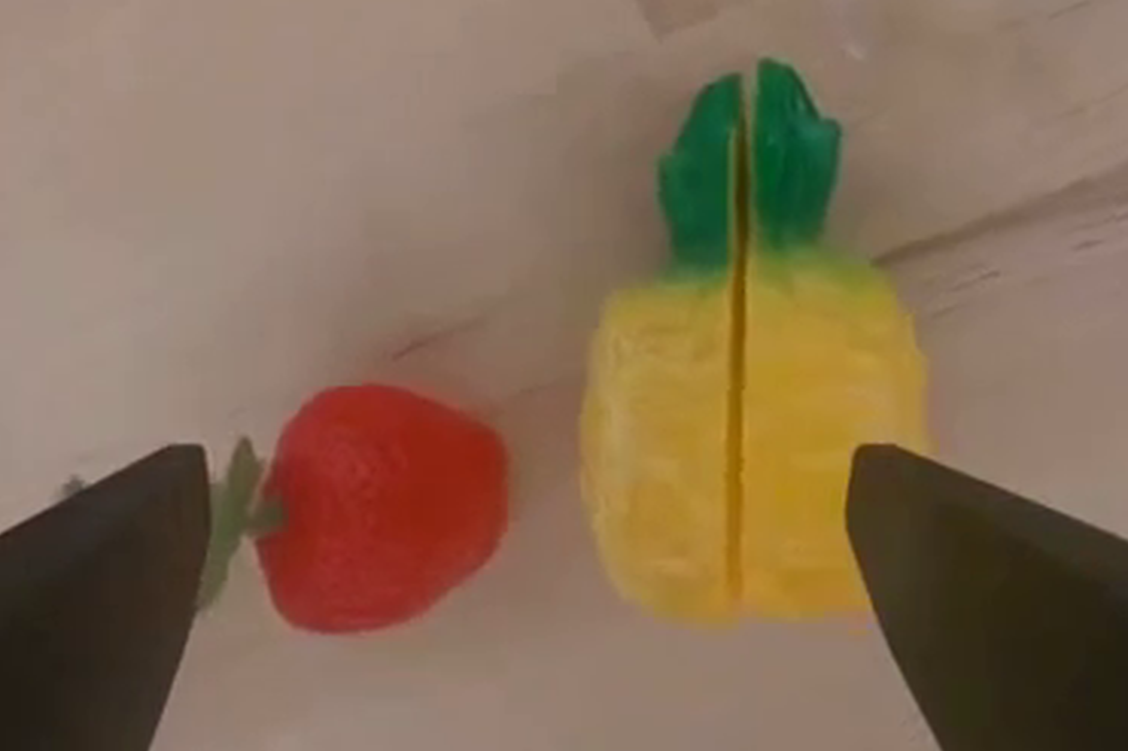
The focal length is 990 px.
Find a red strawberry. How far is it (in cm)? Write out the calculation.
Position in the image: (378, 506)
Edges: (363, 632), (409, 390)
Apparent span = √((409 - 363)² + (632 - 390)²) = 246 px
Actual span ≈ 3.8 cm
Distance = focal length × actual span / apparent span = 990 × 3.8 / 246 = 15.3 cm
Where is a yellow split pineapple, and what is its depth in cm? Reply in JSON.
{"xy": [749, 442], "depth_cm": 12.5}
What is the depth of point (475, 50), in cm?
16.8
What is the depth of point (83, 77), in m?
0.179
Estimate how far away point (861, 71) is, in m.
0.158
